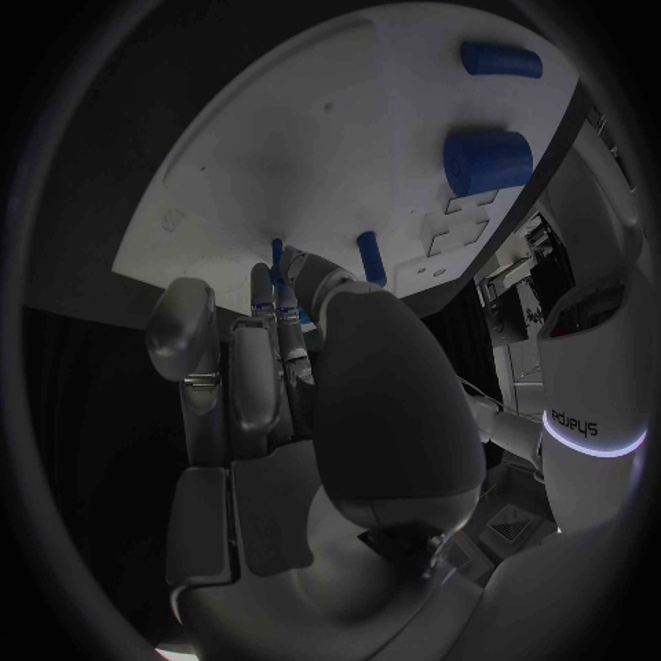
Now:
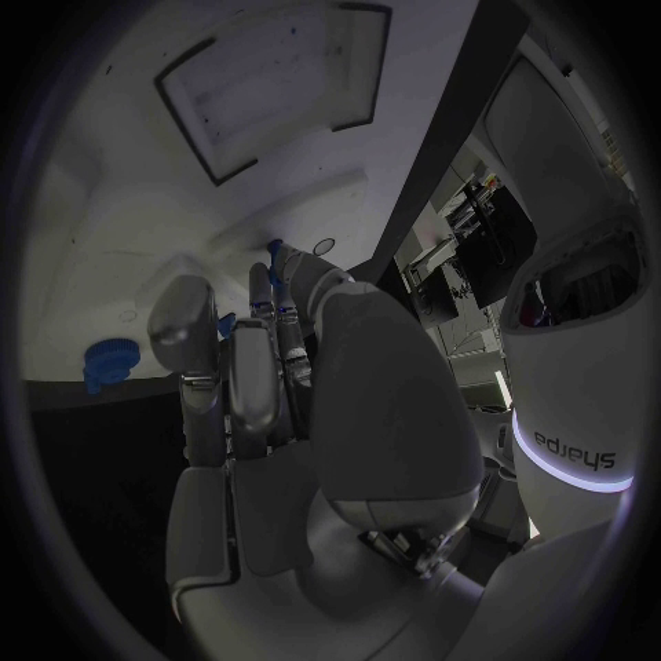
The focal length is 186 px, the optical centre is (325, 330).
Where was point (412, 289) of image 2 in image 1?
[486, 304]
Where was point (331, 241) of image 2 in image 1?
[443, 270]
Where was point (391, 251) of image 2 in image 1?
[472, 273]
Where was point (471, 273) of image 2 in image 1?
[542, 298]
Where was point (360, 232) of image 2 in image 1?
[457, 264]
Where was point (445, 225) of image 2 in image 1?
[523, 243]
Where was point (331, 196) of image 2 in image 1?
[451, 253]
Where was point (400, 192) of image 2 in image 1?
[482, 246]
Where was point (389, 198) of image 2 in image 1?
[475, 250]
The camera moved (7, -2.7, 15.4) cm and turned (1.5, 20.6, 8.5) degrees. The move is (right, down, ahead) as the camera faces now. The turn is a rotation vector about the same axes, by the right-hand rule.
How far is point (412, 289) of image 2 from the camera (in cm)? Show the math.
In image 1: (486, 304)
Lens distortion: too large to triangulate
Depth by eye ≈ 134.6 cm
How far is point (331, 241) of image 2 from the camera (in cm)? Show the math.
In image 1: (443, 270)
Lens distortion: too large to triangulate
Depth by eye ≈ 16.1 cm
